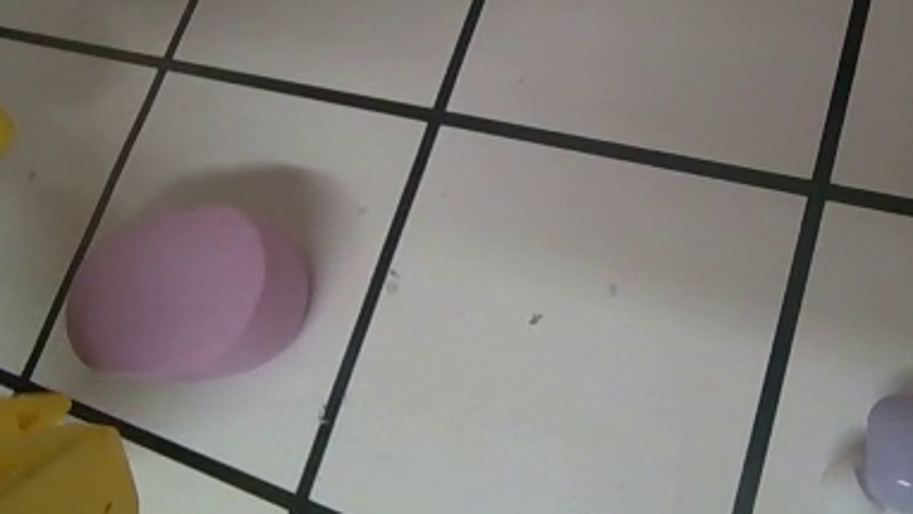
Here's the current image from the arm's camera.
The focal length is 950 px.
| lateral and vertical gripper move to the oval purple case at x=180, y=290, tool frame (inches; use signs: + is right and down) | [-3.8, 2.7] |
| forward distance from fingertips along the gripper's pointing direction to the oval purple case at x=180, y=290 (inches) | 4.8 |
